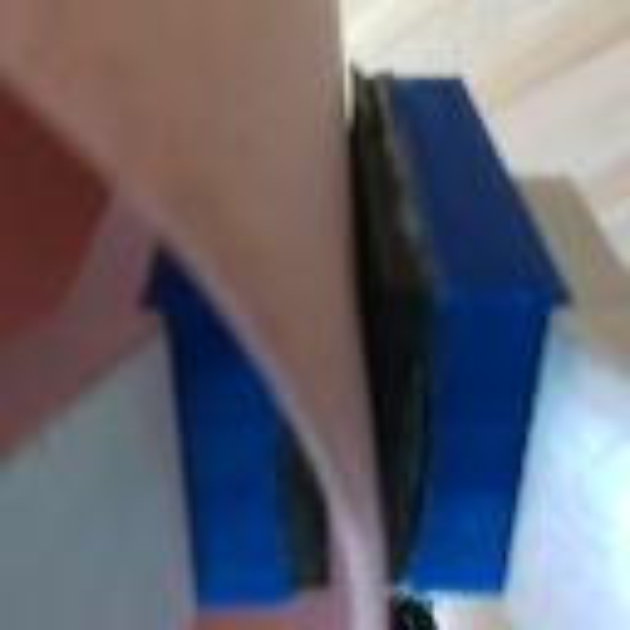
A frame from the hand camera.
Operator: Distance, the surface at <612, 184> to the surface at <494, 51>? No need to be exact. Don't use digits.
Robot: Fourteen centimetres.
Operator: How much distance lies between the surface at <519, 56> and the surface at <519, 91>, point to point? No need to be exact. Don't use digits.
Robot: Two centimetres.
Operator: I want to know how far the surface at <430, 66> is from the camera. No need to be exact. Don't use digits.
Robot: Forty-five centimetres.
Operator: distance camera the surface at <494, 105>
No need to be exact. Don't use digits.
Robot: Forty-six centimetres.
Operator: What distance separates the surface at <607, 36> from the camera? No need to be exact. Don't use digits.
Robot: Forty-four centimetres.
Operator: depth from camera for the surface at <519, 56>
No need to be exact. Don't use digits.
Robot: Forty-five centimetres.
